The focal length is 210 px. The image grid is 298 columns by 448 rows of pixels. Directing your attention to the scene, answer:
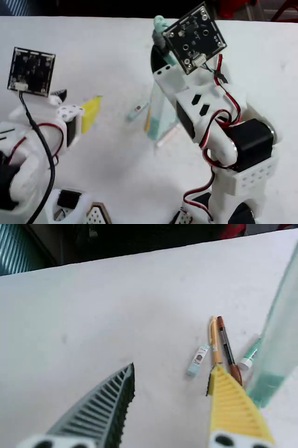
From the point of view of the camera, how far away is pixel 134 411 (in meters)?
0.349

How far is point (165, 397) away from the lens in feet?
1.172

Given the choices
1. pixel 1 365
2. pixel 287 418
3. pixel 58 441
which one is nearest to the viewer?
pixel 58 441

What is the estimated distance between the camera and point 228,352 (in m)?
0.386

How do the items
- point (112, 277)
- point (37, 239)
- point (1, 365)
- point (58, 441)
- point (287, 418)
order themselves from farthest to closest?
point (37, 239) → point (112, 277) → point (1, 365) → point (287, 418) → point (58, 441)

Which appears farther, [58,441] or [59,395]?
[59,395]

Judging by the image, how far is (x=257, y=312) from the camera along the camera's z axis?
1.410 ft

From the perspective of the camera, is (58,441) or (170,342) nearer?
(58,441)

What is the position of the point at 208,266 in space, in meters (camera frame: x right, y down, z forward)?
(0.141, -0.166, 0.499)

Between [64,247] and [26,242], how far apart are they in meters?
0.345

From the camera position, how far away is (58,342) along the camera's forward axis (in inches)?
16.63

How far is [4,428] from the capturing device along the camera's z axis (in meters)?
0.350

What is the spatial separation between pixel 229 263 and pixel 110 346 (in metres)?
0.341

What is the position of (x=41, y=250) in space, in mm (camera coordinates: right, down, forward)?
(-532, -424, 1046)

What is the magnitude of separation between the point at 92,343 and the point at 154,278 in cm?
20.8

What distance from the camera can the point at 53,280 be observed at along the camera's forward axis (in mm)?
502

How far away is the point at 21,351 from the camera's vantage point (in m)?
0.417

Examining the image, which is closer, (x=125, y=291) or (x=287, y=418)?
(x=287, y=418)

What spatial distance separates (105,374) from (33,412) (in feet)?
0.440

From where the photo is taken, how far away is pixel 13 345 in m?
0.426

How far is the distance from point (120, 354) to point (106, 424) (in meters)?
0.317

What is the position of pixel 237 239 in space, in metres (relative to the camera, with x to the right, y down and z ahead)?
(0.226, -0.248, 0.539)

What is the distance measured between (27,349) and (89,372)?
0.464ft
